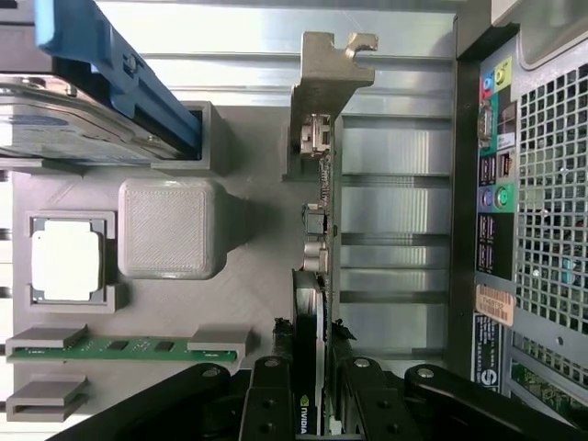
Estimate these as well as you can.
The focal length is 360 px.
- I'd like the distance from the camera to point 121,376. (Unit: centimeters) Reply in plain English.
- The distance between the lens and point 121,376 is 24.1 centimeters.
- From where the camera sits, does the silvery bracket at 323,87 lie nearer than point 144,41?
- yes
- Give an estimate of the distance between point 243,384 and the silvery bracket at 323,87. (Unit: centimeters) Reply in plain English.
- The straight-line distance between point 243,384 and the silvery bracket at 323,87 is 9.3 centimeters.
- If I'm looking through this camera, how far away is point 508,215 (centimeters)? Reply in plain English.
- The distance from the camera to point 508,215 is 19.7 centimeters.
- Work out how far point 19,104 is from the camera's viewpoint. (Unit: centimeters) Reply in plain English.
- Looking through the camera, point 19,104 is about 10.7 centimeters away.
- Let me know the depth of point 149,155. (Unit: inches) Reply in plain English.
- The distance from the camera to point 149,155 is 7.5 inches.
